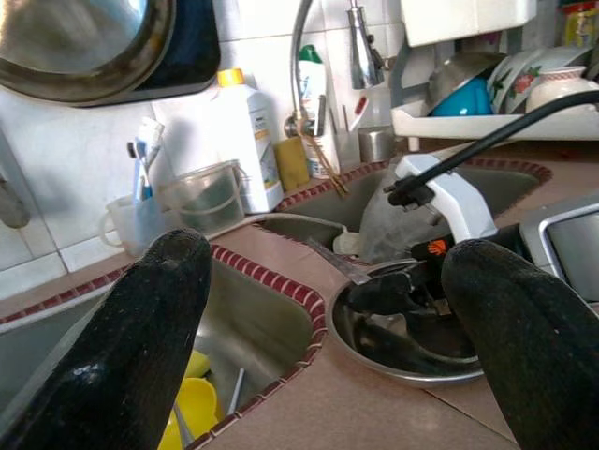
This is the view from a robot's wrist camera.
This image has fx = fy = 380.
> What's the z-distance of point 188,17 from the camera, in inches?
around 21.3 inches
> Is the bowl located at 403,362 in excess of 5 inches from the lens?
yep
> Work out how far point 146,260 is from the camera's viewpoint. Report lengths in inches.
around 3.1 inches
> Looking at this photo, what's the depth of point 75,56, in inches?
around 17.5 inches
> Depth reading at point 52,276, in inches?
around 20.9 inches
